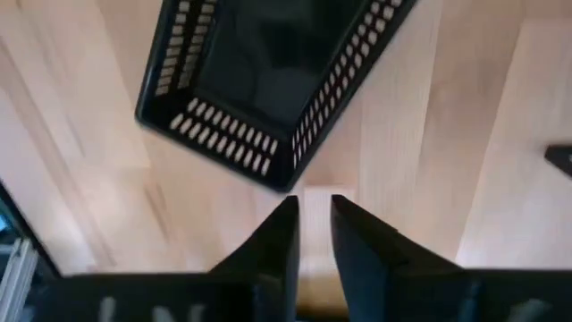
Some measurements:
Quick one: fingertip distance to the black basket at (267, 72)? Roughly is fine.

14 centimetres

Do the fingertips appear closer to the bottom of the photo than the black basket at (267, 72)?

yes

